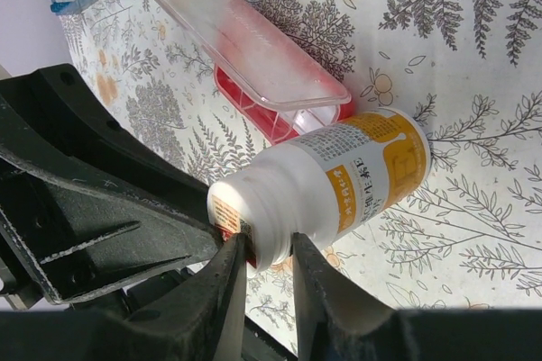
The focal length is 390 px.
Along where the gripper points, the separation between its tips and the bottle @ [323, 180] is 2cm.
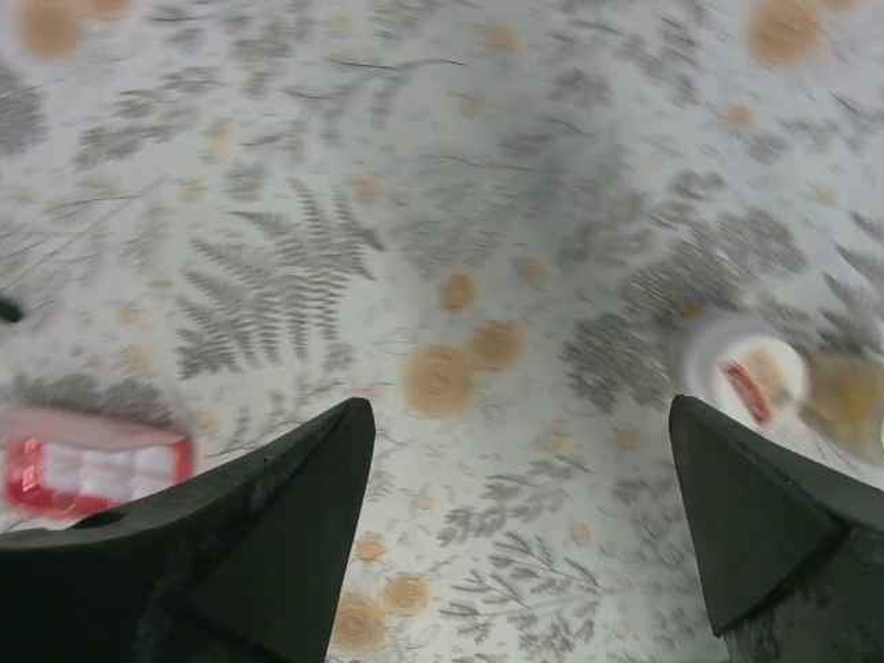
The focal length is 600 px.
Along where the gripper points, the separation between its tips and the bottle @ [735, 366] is 7cm.
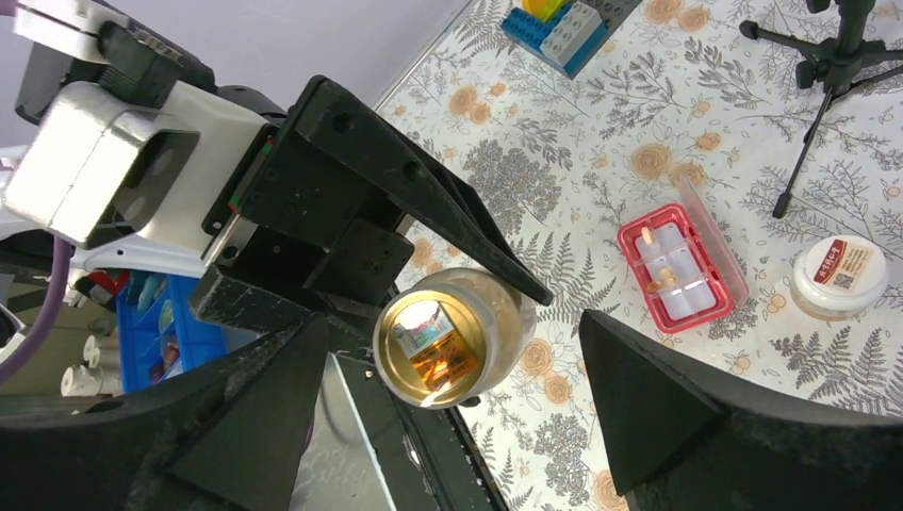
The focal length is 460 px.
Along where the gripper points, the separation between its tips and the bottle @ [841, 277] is 9cm.
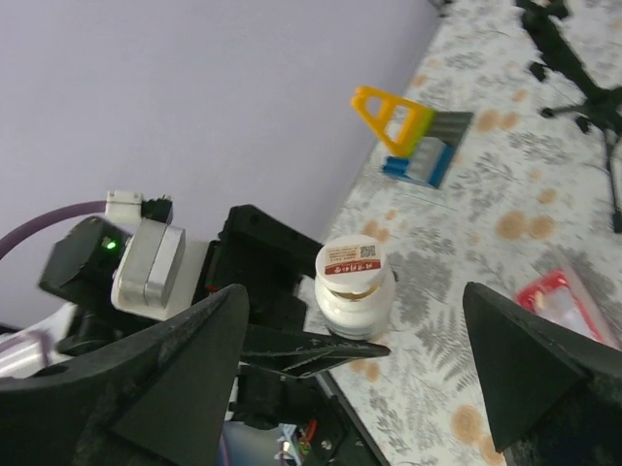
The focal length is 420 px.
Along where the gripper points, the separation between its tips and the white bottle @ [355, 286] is 4cm.
